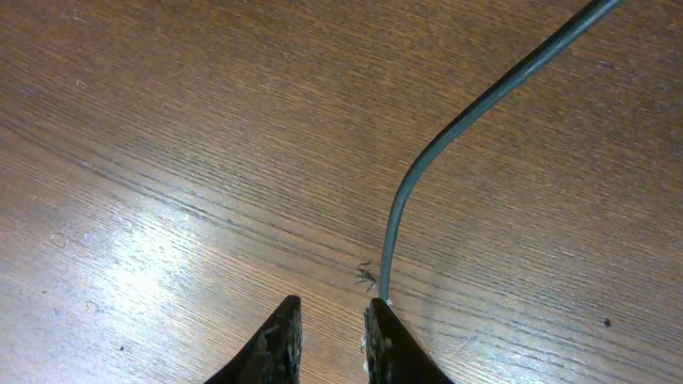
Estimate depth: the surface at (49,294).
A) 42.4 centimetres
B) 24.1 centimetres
B)
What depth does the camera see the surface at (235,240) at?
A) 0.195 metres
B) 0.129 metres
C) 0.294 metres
A)
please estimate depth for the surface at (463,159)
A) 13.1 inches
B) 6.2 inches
B)
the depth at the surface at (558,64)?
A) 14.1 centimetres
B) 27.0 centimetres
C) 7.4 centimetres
A)
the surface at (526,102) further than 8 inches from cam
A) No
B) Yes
A)
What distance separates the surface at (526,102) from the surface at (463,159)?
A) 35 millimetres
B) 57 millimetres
A)
